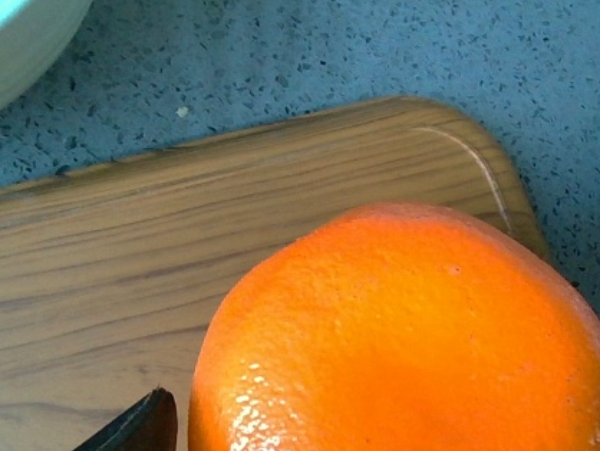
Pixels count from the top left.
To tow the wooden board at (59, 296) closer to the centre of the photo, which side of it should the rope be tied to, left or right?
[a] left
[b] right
b
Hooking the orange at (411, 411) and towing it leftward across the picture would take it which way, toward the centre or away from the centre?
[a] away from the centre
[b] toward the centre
b
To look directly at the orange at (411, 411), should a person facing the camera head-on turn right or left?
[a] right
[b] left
b
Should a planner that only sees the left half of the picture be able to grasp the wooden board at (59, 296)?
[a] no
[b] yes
b
